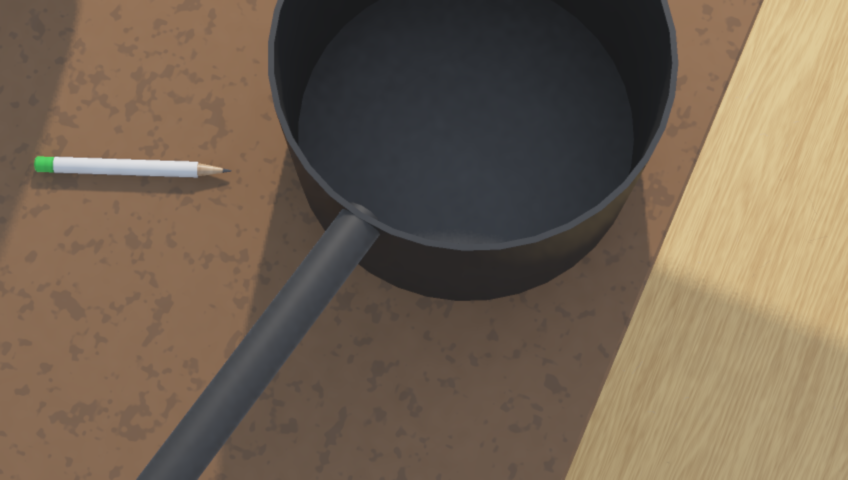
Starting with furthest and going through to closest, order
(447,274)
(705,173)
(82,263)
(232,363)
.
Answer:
(705,173), (82,263), (447,274), (232,363)

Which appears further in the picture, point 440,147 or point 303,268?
point 440,147

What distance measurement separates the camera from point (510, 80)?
82.3 centimetres

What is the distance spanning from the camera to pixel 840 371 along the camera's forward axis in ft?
5.019

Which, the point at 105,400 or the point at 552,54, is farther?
the point at 552,54

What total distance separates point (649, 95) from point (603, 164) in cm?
5.9

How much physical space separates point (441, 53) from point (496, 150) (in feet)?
0.216

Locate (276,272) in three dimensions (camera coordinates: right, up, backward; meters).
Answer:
(-0.081, -0.018, -0.797)

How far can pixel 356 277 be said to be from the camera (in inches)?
31.34

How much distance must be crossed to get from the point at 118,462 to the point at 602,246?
0.285 metres

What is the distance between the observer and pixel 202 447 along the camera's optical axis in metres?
0.633

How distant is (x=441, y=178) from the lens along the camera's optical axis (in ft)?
2.649

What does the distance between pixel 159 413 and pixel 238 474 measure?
0.054 metres

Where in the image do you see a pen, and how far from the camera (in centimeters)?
(124, 167), 80.4 centimeters

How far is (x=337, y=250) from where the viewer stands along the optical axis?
67.7 cm

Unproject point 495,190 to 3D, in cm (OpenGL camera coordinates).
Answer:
(4.0, 2.7, -80.6)

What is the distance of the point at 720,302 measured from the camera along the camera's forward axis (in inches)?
61.01

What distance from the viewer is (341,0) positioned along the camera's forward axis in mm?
803
